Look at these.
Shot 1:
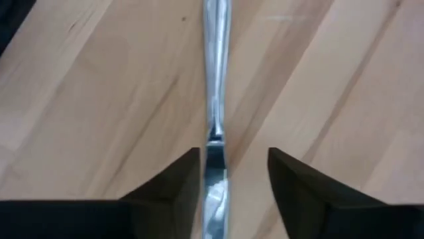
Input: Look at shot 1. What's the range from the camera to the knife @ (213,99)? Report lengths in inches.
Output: 5.9
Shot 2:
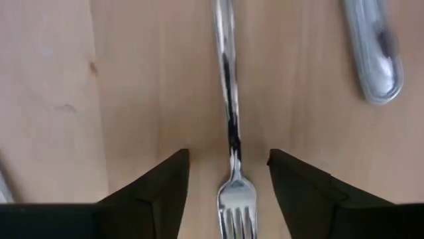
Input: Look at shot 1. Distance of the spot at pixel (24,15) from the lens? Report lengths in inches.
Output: 5.6
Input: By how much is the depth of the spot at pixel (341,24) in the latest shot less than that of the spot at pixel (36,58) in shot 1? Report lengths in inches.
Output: 1.6
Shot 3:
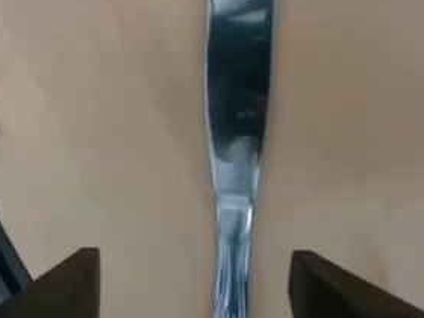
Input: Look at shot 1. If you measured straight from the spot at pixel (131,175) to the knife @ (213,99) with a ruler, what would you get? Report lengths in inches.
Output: 3.0
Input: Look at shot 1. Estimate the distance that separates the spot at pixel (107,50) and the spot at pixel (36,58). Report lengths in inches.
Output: 1.9
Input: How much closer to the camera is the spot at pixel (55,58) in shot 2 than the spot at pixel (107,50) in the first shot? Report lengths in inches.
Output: 1.9
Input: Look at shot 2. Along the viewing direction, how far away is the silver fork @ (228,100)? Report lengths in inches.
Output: 4.2
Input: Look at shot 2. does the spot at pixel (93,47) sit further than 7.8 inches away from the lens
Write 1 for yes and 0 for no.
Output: 0
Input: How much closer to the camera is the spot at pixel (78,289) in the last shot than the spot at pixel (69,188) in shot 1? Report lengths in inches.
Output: 2.6
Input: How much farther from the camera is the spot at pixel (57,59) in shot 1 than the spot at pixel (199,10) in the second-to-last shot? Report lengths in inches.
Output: 1.8
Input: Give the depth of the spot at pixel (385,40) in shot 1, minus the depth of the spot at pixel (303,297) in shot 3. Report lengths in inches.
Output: 2.4
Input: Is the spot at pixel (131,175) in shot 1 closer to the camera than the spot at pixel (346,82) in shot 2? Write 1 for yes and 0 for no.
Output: 0
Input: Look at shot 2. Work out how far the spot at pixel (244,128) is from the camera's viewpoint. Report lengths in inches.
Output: 4.4
